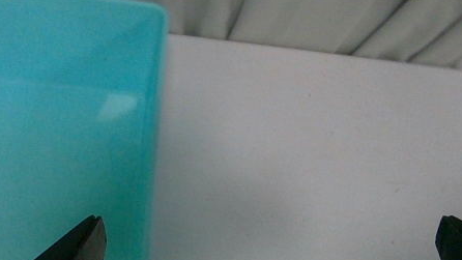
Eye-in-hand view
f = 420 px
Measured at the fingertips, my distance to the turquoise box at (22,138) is 30.0 cm.
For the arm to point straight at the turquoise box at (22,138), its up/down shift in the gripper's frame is 10.6 cm down.
